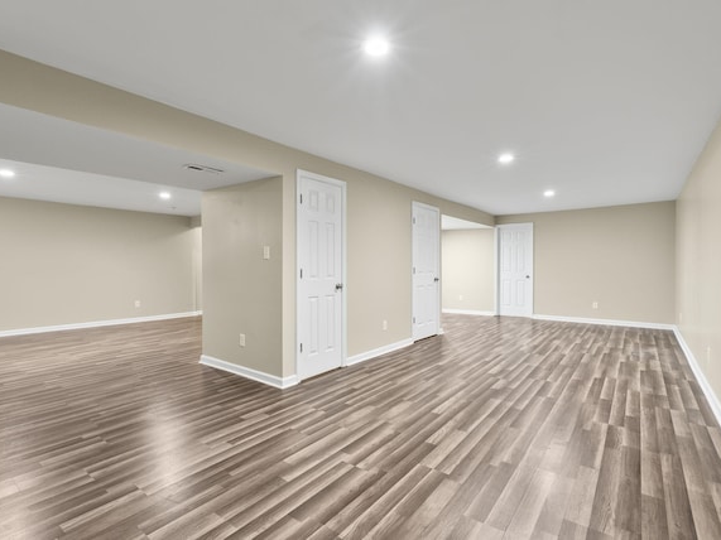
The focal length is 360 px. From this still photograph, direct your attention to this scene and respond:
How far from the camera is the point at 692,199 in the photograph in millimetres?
4370

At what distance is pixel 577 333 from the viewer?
6.16 metres

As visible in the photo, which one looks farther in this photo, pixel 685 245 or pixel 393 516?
pixel 685 245

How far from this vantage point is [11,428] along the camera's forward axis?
273cm

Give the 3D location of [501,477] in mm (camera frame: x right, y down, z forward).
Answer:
(801, 1173, 2007)

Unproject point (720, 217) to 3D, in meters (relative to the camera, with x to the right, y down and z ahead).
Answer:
(2.89, -0.42, 2.81)

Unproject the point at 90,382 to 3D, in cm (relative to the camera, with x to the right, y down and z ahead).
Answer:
(-281, 118, 381)

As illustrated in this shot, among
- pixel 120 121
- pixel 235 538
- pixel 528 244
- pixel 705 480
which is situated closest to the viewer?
pixel 235 538

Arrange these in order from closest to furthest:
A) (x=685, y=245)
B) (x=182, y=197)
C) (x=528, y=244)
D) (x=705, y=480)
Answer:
(x=705, y=480) < (x=685, y=245) < (x=182, y=197) < (x=528, y=244)

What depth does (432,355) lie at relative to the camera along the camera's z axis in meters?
4.78

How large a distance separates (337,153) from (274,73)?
5.20 feet

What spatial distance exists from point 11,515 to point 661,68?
4.27m

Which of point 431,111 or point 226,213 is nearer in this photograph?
point 431,111

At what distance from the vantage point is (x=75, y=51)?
80.2 inches

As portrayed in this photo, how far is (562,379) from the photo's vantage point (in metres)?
3.72

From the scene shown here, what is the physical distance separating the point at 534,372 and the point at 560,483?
2176 mm

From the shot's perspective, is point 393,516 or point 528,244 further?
point 528,244

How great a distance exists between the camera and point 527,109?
2.70 m

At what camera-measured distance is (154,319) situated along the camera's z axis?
26.9 feet

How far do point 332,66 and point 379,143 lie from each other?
4.54 ft

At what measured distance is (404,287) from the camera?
5.31 meters

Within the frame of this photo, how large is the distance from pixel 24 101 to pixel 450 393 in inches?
145

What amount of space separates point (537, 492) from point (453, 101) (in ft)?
8.26
